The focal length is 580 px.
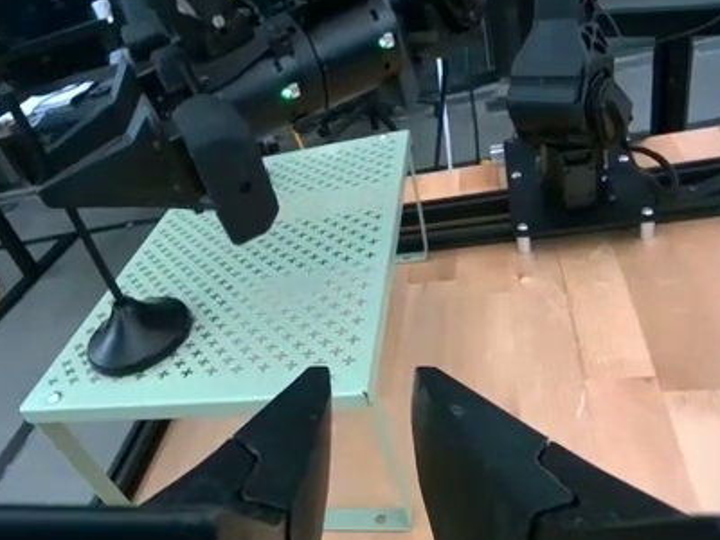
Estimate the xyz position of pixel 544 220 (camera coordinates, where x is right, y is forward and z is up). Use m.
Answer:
(0.172, 0.565, 0.046)

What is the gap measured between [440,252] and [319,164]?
16.1 cm

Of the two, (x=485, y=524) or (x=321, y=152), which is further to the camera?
(x=321, y=152)

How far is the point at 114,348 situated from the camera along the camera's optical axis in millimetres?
341

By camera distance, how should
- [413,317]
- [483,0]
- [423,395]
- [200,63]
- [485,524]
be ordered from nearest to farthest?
[485,524]
[423,395]
[200,63]
[483,0]
[413,317]

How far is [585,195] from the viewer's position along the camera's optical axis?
55.8 cm

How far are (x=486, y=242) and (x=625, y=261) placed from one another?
12.7cm

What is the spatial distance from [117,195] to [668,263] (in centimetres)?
43.9

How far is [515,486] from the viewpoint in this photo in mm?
64

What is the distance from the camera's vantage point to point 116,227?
301.3cm

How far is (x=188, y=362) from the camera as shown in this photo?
0.33 m

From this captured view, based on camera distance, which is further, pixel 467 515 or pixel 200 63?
pixel 200 63

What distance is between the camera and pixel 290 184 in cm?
49.9

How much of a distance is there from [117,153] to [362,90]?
5.16 inches

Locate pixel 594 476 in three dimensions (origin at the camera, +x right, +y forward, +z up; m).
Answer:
(0.026, 0.067, -0.023)

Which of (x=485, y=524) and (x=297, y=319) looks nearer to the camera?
(x=485, y=524)

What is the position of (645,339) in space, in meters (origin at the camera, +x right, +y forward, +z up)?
(0.210, 0.446, -0.052)

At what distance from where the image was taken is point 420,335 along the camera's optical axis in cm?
50.7

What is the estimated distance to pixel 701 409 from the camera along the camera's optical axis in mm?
386

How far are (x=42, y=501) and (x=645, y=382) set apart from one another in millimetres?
1698

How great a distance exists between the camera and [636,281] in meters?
0.50

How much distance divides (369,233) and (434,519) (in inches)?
12.50

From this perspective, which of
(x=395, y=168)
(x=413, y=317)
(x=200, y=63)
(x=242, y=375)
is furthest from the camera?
(x=413, y=317)
